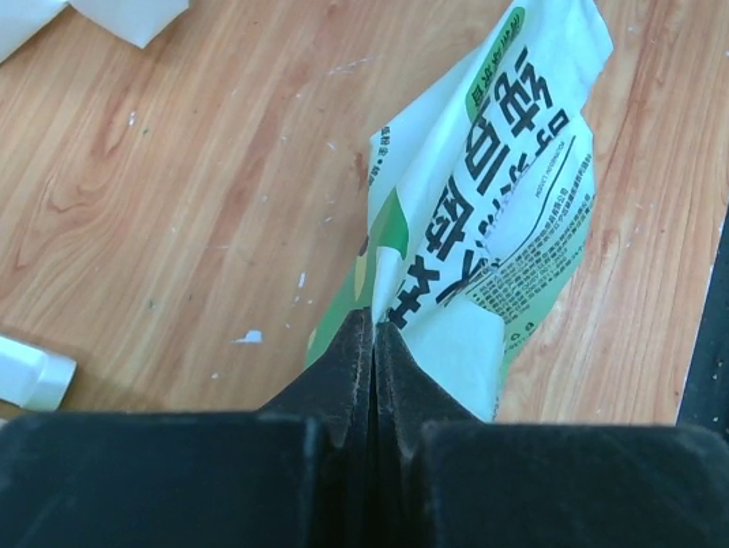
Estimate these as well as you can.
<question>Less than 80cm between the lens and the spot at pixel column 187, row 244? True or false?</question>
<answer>True.</answer>
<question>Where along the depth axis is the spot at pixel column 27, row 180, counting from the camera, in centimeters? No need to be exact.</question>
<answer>33</answer>
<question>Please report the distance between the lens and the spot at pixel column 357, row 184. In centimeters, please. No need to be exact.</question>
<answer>31</answer>
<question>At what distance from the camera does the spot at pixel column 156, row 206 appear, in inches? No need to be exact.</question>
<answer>13</answer>
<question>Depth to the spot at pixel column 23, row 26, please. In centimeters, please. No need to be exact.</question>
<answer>33</answer>
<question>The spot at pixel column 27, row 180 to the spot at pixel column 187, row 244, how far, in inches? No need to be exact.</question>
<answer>4</answer>
